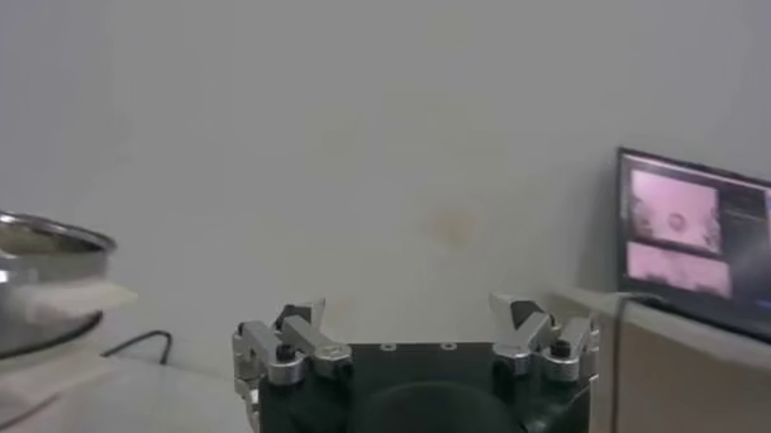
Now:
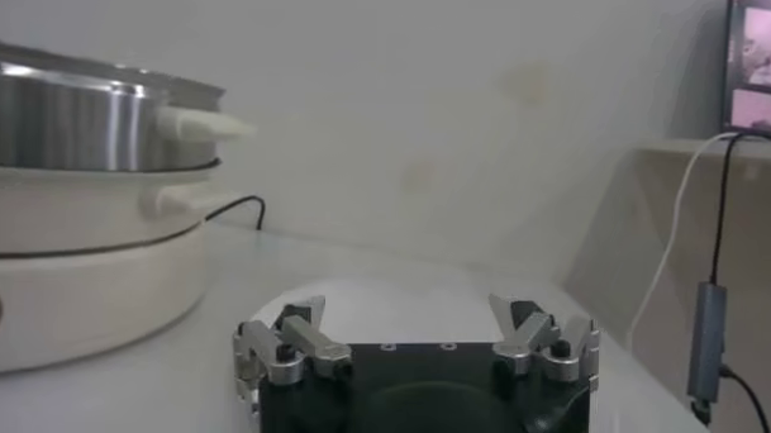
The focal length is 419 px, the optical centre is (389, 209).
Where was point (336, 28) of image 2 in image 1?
[264, 164]
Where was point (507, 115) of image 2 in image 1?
[427, 254]
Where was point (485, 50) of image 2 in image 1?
[407, 192]
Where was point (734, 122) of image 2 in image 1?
[631, 272]
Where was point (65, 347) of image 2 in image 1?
out of view
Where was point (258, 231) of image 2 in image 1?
[163, 365]
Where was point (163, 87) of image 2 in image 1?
[31, 267]
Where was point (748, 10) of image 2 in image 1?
[634, 172]
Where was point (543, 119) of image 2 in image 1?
[462, 259]
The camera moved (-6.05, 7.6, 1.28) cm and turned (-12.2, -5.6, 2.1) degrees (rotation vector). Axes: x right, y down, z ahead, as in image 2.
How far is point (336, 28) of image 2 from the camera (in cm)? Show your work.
Match in image 1: (264, 164)
Lens distortion: small
Without the rotation = (264, 164) rotated by (12.2, 5.6, -2.1) degrees = (300, 77)
Shift in y = 77 - 28 = 49 px
Pixels from centre = 77 - 209 = -132 px
Depth = (focal length * move down - pixels from centre * move ahead) / shift = (419 * 7.6 - (-132) * 1.28) / 49 = (3184.4 - (-168.96)) / 49 = 3353.36 / 49 = 68.4 cm
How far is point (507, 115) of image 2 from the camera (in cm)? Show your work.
Match in image 1: (427, 254)
Lens distortion: small
Without the rotation = (427, 254) rotated by (12.2, 5.6, -2.1) degrees = (469, 162)
Shift in y = 162 - 115 = 47 px
Pixels from centre = 162 - 209 = -47 px
Depth = (focal length * move down - pixels from centre * move ahead) / shift = (419 * 7.6 - (-47) * 1.28) / 47 = (3184.4 - (-60.16)) / 47 = 3244.56 / 47 = 69.0 cm
